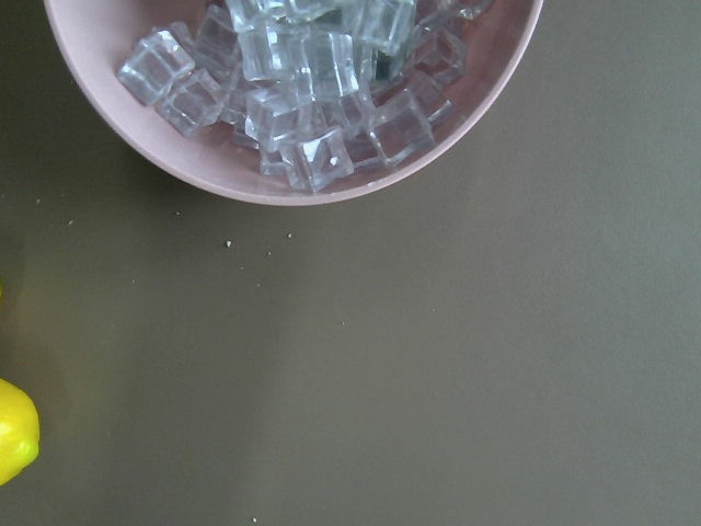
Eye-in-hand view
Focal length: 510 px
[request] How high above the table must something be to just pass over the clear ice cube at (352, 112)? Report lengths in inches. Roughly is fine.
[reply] 3 in
